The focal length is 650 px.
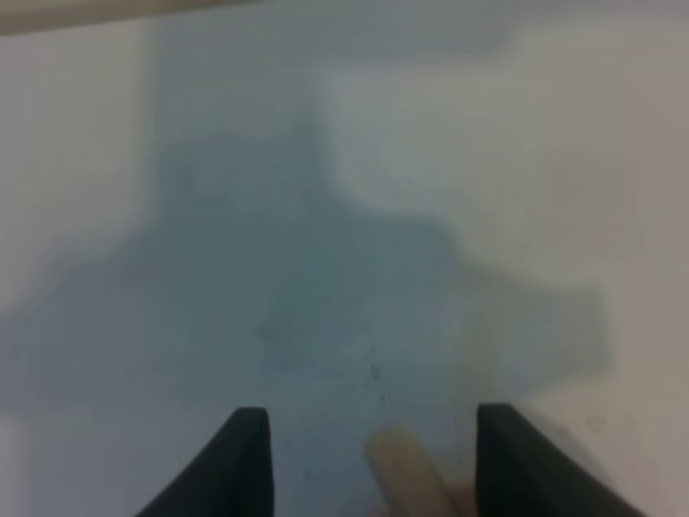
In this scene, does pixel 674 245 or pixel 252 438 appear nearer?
pixel 252 438

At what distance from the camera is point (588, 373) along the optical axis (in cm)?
19.7

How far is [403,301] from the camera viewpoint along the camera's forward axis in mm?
200

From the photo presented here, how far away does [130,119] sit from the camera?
0.211m

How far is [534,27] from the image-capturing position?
0.225 meters

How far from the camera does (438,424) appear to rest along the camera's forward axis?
190 mm

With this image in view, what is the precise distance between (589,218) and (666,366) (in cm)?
5.0

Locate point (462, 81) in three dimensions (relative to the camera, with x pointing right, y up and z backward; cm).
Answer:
(3.9, 5.8, -21.9)

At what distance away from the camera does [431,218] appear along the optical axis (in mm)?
207

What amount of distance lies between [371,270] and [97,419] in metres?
0.090

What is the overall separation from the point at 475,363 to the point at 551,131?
3.18 inches

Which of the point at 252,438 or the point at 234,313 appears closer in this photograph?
the point at 252,438

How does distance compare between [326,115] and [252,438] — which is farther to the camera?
[326,115]

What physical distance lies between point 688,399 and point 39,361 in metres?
0.191

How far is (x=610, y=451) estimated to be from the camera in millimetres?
193

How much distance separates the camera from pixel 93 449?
186mm

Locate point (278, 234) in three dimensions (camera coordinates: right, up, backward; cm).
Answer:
(-2.0, 0.7, -20.3)

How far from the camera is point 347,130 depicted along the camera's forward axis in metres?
0.213

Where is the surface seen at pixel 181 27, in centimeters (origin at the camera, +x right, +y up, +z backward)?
(-5.5, 7.7, -22.3)

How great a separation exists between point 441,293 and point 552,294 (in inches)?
1.35

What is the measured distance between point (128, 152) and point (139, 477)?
0.322ft
